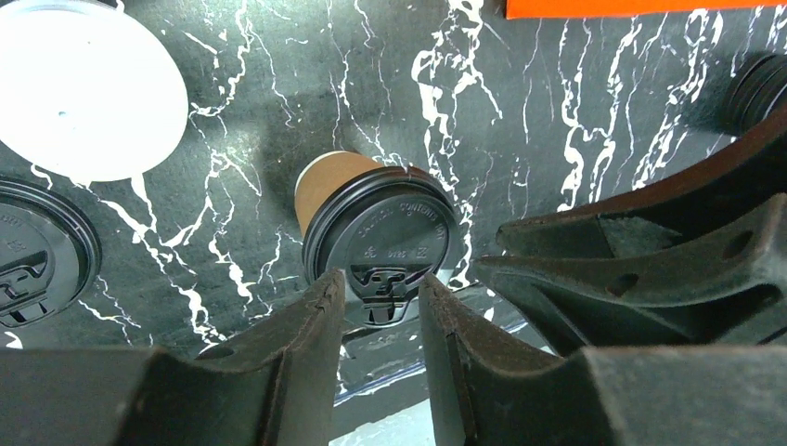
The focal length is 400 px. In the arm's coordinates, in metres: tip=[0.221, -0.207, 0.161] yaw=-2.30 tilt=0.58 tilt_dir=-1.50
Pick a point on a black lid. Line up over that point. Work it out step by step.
Black lid: at (50, 251)
Where the gripper would land: (341, 225)
Gap right in the picture: about -0.140 m
Gap up in the picture: about -0.029 m
Picture right, in the arm's axes = (cos(yaw), sin(yaw)) = (cos(-2.30), sin(-2.30)) = (-0.666, -0.746)
Picture up, in the arm's axes = (-sin(yaw), cos(yaw)) = (0.746, -0.666)
Move = gap right * picture right + gap up * picture up = -0.140 * (-0.666, -0.746) + (-0.029) * (0.746, -0.666) = (0.072, 0.124) m
Goal = tip + move = (0.221, -0.207) + (0.072, 0.124) = (0.293, -0.083) m
Length of the move = sqrt(0.072^2 + 0.124^2) = 0.143 m
Lined up already (within 0.02 m)? 0.143 >= 0.02, so no
